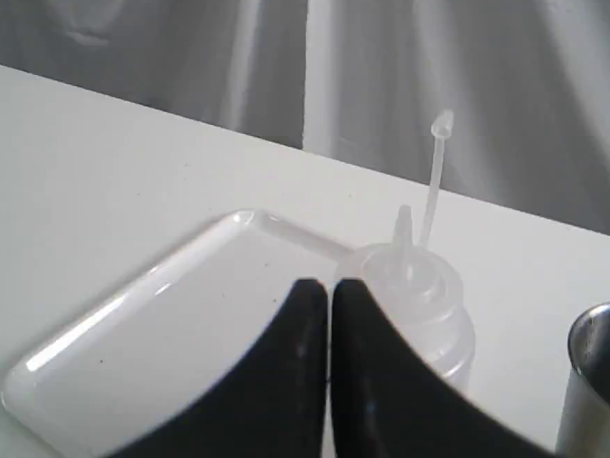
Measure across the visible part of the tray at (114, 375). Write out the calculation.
Actual size ≈ 27.2 cm
Edges: (33, 431), (314, 234)
Apparent size = √((314 − 33)² + (431 − 234)²) = 343 px
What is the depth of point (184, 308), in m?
0.474
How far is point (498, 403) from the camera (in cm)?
42.5
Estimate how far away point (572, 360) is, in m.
0.291
